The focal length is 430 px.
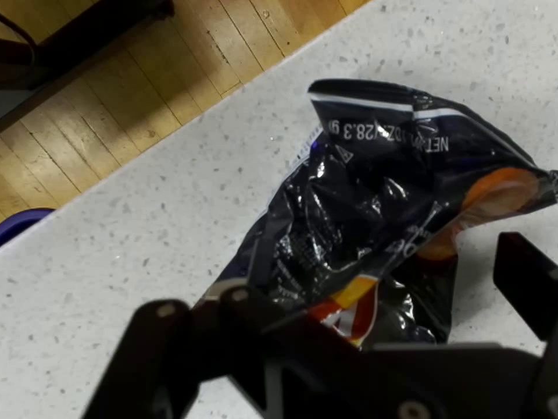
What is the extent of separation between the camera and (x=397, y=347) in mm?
99

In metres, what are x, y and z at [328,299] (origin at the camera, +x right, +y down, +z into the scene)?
(0.018, 0.032, 0.152)

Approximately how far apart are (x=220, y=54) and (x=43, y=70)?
364 mm

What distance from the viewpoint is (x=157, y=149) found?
18.5 centimetres

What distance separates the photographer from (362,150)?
0.156 metres

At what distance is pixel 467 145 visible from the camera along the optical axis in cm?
14.6

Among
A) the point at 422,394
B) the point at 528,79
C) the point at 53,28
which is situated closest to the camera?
the point at 422,394

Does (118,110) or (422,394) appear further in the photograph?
(118,110)

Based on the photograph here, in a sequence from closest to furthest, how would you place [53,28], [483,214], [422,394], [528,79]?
[422,394]
[483,214]
[528,79]
[53,28]

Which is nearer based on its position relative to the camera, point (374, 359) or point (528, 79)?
point (374, 359)

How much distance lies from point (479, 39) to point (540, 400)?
158mm

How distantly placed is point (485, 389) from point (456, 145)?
9.1 cm

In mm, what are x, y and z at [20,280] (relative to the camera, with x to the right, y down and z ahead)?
(-113, 31, 195)

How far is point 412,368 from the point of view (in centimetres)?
8.8

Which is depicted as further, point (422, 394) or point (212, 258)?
point (212, 258)

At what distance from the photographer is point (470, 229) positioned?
203 mm

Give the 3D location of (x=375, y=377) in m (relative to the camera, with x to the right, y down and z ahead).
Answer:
(0.017, 0.030, 0.076)

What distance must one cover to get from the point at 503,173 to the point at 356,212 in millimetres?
53

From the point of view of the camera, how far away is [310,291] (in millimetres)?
162

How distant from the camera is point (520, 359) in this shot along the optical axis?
0.292ft

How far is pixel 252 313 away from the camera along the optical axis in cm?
10.9

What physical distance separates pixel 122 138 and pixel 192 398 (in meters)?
1.018
